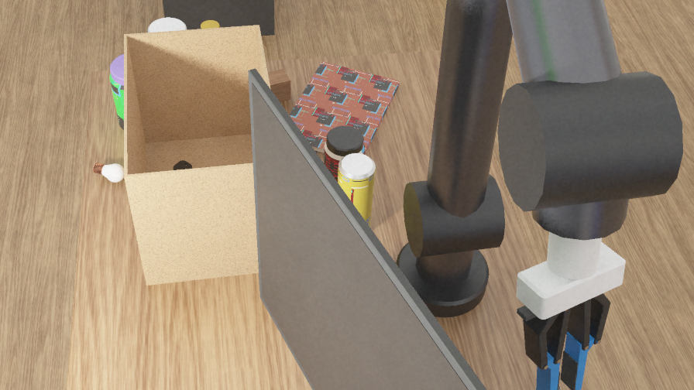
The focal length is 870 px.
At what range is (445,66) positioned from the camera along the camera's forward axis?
98.7 centimetres

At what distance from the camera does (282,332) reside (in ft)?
3.476

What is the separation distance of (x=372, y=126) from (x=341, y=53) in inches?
51.33

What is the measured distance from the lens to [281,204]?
88.7 cm

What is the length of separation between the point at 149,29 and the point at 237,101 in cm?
19.0

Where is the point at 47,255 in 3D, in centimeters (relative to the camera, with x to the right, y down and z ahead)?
(-73.4, 14.9, 212.8)

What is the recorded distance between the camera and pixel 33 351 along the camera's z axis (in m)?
1.939

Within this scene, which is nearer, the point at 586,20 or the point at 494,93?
the point at 586,20

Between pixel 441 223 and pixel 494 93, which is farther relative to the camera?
pixel 441 223

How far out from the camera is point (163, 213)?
1140 mm

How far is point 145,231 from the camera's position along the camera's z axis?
115.9cm

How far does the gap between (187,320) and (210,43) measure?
0.420 m

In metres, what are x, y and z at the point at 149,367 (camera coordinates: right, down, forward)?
(-0.262, 0.228, 1.148)

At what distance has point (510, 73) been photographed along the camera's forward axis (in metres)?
2.700

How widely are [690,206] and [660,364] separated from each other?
0.541 metres

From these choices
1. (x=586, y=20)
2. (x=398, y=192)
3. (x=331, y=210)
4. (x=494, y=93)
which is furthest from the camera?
(x=398, y=192)

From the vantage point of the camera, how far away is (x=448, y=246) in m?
1.126

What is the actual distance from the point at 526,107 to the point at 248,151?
0.827 meters

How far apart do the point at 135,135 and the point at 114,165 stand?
0.118 metres

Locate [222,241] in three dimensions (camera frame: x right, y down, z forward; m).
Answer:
(-0.172, 0.064, 1.199)

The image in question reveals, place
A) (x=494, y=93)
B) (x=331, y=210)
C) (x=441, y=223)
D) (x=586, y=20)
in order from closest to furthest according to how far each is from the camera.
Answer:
(x=586, y=20) → (x=331, y=210) → (x=494, y=93) → (x=441, y=223)

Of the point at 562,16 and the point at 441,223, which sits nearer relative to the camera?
the point at 562,16

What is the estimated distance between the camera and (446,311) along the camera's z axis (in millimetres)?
1207
